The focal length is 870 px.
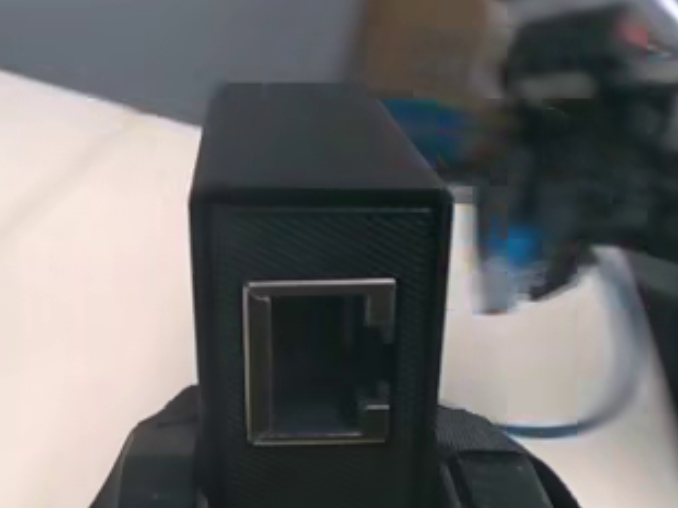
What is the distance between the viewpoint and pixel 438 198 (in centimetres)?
7.2

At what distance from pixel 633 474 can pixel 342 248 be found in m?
0.395

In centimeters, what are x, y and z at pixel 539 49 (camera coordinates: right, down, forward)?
(5.8, -5.9, 27.1)

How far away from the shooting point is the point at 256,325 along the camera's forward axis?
0.071 meters

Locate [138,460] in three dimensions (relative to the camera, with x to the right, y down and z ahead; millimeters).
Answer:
(-19, 19, 78)

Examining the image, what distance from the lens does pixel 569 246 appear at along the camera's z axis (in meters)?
0.287

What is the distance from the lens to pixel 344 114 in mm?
98

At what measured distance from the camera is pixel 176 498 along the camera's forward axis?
73mm

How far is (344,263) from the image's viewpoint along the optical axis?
7.1cm

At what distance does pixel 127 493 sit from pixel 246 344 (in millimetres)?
17

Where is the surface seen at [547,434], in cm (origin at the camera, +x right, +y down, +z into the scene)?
(10.1, 8.9, 43.2)

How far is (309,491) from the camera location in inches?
2.88

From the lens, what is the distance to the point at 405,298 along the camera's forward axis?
7.2cm

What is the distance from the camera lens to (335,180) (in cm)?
7.3
